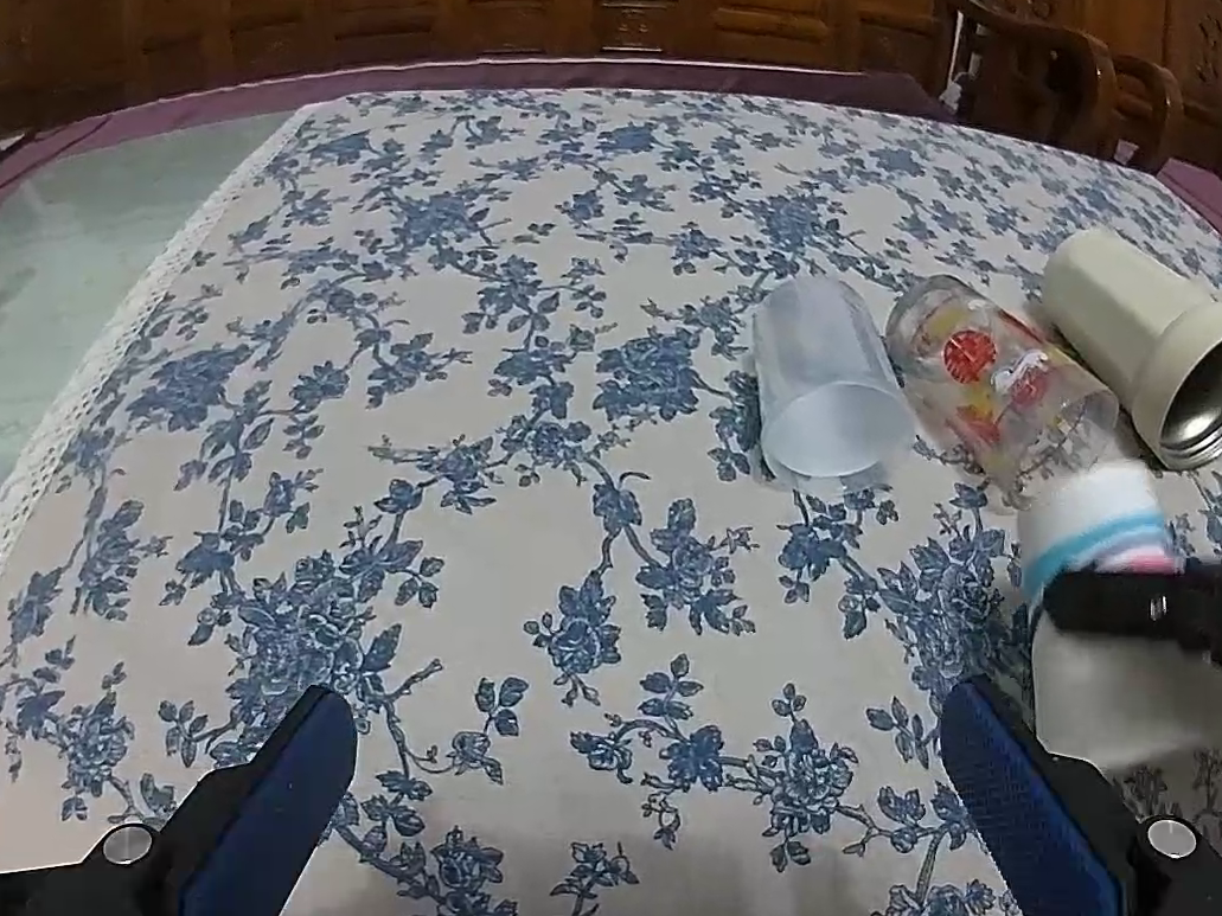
**Question:** The frosted plastic cup seen at (832,407) less wide than 1 inch? Write 1 for yes and 0 for no.
**Answer:** 0

**Question:** Quick one: depth of the frosted plastic cup seen at (832,407)? Answer in inches. Roughly is fine.
**Answer:** 11 inches.

